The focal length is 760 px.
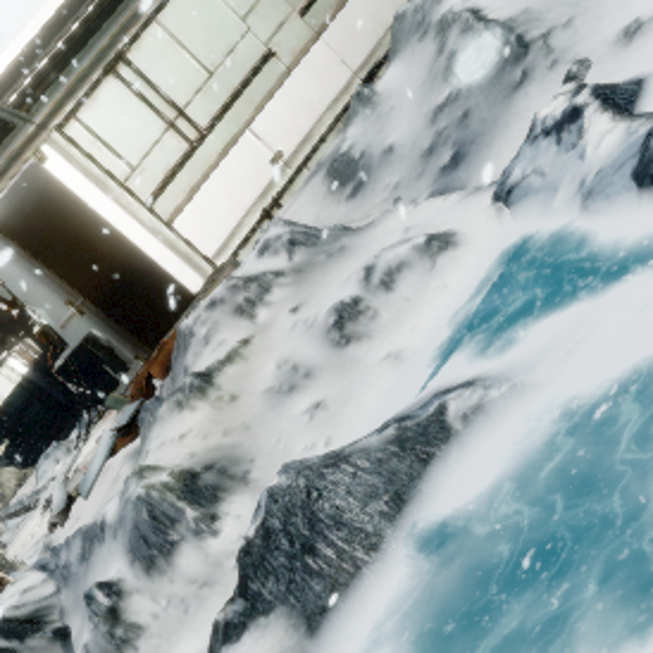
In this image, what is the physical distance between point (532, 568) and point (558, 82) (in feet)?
16.4

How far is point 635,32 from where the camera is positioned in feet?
22.2

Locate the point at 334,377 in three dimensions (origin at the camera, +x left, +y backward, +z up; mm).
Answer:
(-60, -6162, -449)

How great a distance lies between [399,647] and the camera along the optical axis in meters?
3.58

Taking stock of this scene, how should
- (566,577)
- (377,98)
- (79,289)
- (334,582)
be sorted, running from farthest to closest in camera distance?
(79,289) → (377,98) → (334,582) → (566,577)

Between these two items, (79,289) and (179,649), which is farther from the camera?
(79,289)

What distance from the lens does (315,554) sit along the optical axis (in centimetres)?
410

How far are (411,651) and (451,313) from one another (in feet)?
9.63

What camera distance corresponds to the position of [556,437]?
389 centimetres

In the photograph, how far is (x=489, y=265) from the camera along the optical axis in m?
6.03

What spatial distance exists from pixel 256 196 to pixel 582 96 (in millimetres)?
6143

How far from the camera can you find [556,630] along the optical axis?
3030 mm

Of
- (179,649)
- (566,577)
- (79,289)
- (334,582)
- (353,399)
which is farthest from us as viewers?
(79,289)

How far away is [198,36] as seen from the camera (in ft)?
37.5

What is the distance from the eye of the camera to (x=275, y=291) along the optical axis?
7.57 meters

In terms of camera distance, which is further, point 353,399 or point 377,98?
point 377,98

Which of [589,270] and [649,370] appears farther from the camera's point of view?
[589,270]

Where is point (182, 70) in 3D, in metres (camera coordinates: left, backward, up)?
(1.98, -11.26, 3.31)

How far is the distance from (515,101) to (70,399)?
1319 centimetres

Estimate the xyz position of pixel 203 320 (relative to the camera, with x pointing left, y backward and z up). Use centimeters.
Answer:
(121, -763, 0)

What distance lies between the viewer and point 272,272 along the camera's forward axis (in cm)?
770

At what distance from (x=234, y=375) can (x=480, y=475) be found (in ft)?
10.6

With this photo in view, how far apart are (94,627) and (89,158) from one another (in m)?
7.06
